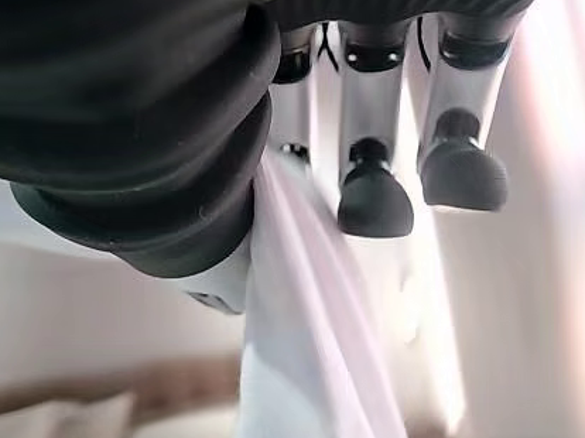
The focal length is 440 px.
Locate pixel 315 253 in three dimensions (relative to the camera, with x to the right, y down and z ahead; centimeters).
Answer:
(0.5, 0.8, 10.1)

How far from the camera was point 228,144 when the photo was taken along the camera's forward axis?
68mm

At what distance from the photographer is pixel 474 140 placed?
4.60 inches

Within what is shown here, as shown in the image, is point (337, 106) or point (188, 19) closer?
point (188, 19)

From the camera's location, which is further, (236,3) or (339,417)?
(339,417)

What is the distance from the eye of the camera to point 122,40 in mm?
47

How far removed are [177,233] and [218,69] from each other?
0.02 m

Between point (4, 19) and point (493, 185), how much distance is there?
9.9cm

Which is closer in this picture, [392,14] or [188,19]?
[188,19]

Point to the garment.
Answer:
(314, 344)

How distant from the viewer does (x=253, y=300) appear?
0.325ft

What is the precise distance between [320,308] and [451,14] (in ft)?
0.22

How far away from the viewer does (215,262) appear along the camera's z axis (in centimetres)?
9.3

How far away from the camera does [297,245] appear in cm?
9.9

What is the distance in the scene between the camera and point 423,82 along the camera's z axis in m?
0.12

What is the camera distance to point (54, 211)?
0.213 feet

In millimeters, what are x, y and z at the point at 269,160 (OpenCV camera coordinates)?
(-5, -13, 101)
